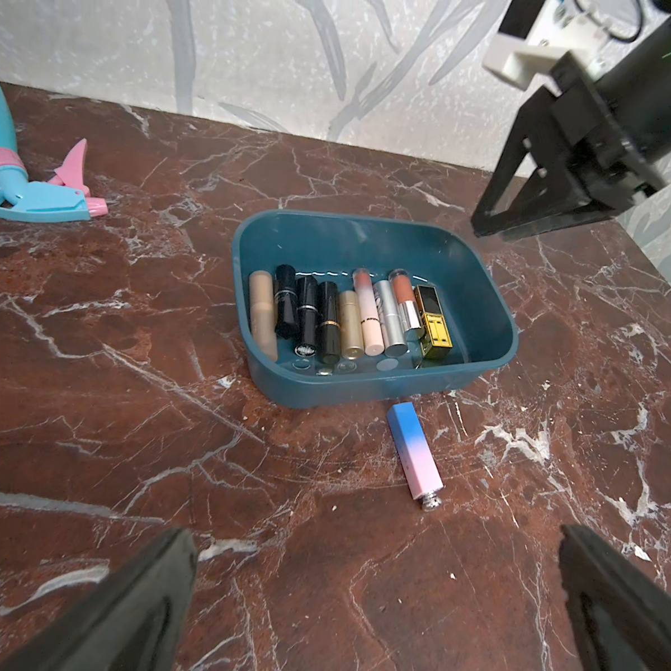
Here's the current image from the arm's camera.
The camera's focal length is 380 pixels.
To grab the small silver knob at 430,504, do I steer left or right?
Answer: right
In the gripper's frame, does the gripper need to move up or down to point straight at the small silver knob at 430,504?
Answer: down
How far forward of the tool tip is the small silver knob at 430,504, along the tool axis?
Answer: 5.5 in
